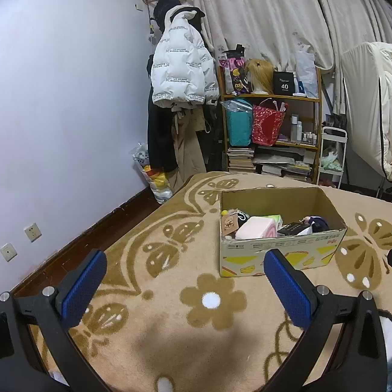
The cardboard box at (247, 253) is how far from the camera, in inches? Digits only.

11.2

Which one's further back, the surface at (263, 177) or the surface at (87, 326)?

surface at (263, 177)

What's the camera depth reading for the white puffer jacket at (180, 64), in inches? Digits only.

32.6

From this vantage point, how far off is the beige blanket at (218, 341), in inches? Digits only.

8.6

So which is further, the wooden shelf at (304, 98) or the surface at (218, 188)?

wooden shelf at (304, 98)

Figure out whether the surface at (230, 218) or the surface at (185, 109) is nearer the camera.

surface at (230, 218)

